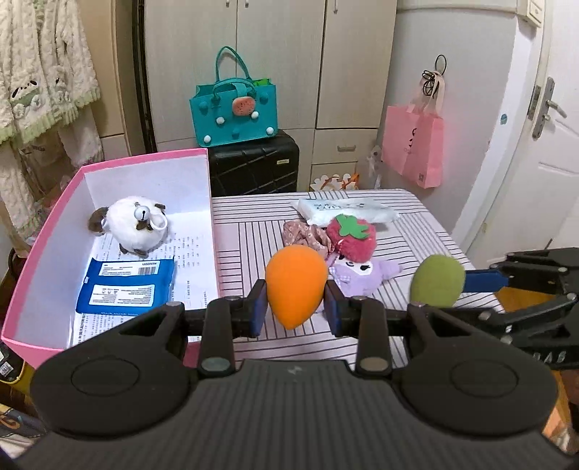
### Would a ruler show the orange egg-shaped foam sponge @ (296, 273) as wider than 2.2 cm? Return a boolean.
True

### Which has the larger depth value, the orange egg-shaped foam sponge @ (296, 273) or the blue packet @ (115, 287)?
blue packet

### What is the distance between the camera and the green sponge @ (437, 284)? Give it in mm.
165

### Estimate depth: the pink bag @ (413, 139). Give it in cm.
93.2

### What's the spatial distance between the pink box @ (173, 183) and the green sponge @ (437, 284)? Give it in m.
0.362

